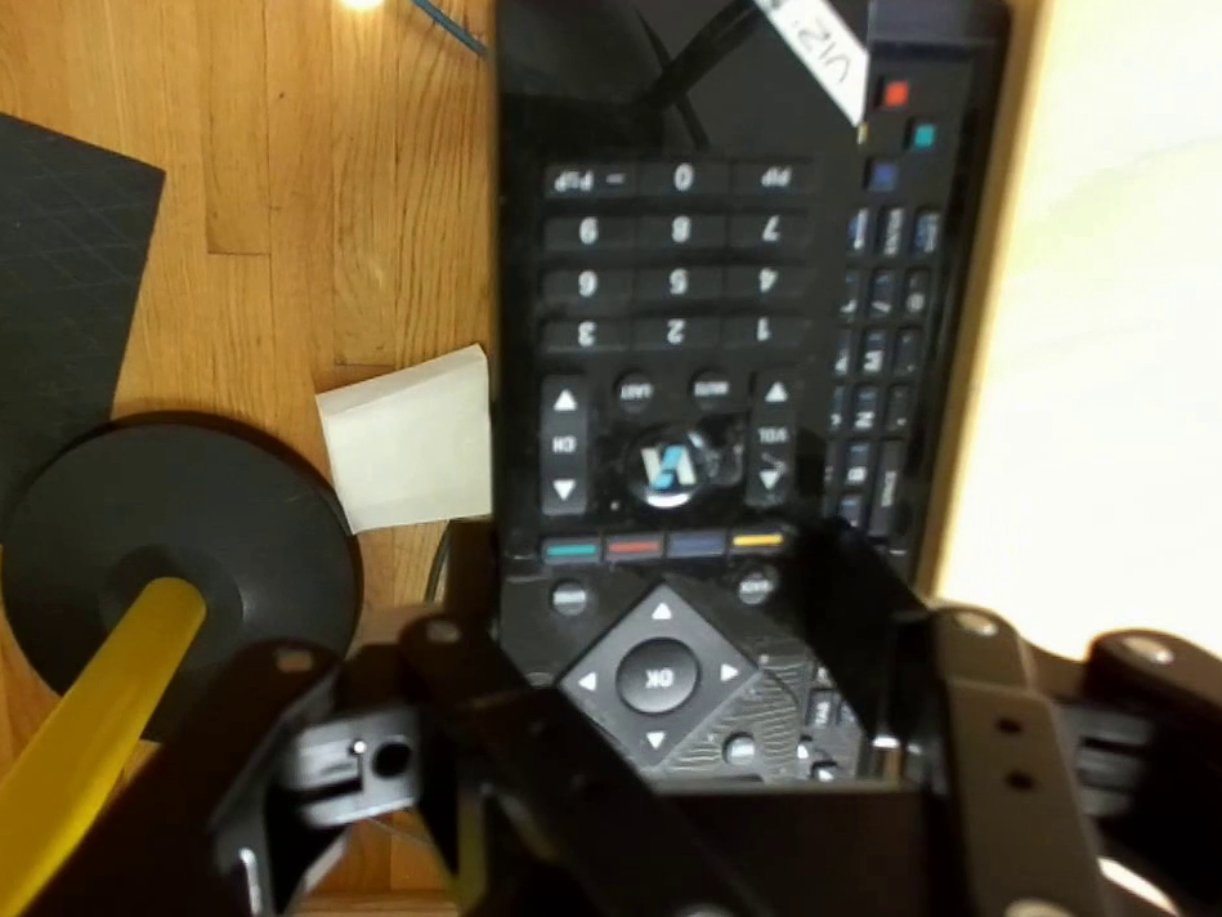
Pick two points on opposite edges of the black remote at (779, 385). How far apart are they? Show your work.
Physical size ≈ 7.7 cm
Opposite edges: (500, 384), (948, 386)
Apparent size = √((948 − 500)² + (386 − 384)²) = 448 px
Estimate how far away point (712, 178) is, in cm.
14.0
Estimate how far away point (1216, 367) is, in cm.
16.0
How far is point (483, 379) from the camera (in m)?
0.897
